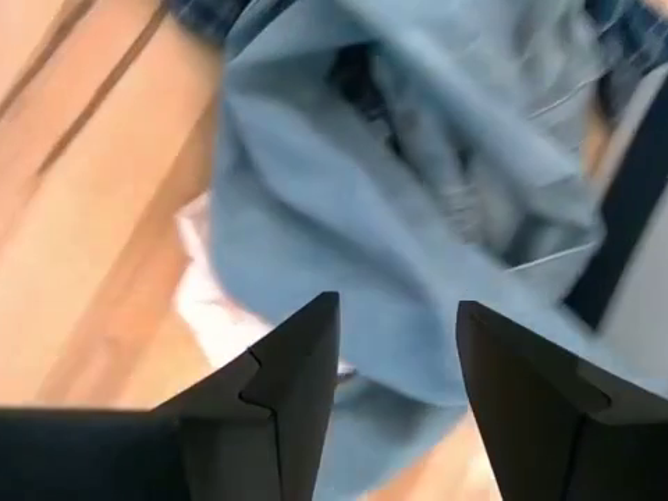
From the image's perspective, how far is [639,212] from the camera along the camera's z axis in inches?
13.14

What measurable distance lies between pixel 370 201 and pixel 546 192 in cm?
11.4

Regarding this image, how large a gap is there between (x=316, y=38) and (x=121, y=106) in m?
0.122

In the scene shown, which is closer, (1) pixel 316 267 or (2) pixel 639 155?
(1) pixel 316 267

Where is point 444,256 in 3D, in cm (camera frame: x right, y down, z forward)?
(6.6, 0.4, 26.4)

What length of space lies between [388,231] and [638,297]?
0.632 feet

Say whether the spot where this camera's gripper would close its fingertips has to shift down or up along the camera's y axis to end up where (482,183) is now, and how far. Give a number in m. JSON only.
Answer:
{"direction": "up", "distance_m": 0.060}

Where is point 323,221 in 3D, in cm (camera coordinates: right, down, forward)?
(-0.6, -1.6, 25.6)

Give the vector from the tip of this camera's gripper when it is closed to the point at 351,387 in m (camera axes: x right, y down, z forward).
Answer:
(-0.003, 0.083, 0.226)

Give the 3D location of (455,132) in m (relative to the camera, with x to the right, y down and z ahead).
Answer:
(0.069, -0.067, 0.253)

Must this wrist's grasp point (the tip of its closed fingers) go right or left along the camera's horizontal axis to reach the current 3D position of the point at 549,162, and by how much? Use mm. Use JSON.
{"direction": "right", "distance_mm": 105}

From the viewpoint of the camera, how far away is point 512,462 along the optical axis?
2.94 inches

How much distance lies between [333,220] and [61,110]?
0.165m

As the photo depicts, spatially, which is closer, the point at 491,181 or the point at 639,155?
the point at 491,181

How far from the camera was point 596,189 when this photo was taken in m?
0.392

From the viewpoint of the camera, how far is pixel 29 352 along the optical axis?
10.75 inches

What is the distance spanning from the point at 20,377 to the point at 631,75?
0.524m

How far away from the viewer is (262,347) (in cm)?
7.7

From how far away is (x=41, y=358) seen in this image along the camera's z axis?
0.276 metres

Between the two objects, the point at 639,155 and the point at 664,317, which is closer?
the point at 664,317

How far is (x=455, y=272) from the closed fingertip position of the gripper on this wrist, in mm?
166

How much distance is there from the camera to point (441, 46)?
0.243 m

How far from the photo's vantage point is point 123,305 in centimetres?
28.7

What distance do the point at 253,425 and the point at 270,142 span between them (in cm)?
20.2

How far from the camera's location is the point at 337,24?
24.2cm
